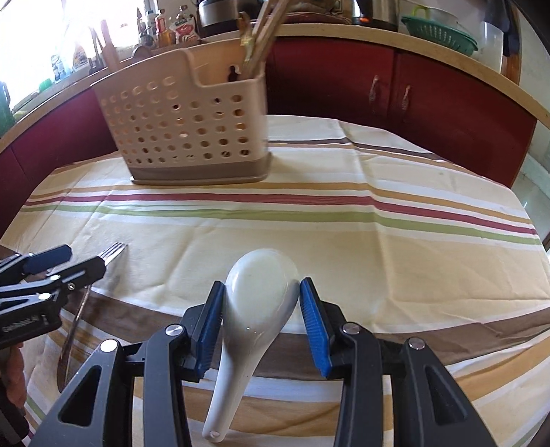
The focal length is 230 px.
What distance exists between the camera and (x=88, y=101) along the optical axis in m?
0.44

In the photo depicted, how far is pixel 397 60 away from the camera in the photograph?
1.138ft

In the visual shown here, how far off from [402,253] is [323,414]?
0.13m

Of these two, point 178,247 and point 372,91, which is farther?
point 372,91

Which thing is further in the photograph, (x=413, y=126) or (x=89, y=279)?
(x=413, y=126)

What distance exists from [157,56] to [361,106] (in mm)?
498

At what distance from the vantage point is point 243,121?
0.607 feet

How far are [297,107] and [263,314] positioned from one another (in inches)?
25.77

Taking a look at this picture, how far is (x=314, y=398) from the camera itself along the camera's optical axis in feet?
0.32

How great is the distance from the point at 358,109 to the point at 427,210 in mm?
414

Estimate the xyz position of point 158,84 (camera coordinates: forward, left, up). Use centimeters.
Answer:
(15.1, 9.9, 12.4)

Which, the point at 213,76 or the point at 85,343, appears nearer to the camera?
the point at 85,343

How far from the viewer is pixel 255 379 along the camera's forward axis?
0.350ft

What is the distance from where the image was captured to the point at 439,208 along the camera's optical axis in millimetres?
195

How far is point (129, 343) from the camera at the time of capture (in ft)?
0.39

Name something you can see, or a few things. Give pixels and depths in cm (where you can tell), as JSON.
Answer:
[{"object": "white ceramic soup spoon", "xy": [259, 303], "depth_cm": 10.6}, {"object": "kettle", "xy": [373, 0]}]

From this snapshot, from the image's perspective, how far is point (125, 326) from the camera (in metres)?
0.13

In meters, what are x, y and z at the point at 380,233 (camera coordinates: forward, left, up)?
(0.175, -0.088, -0.008)
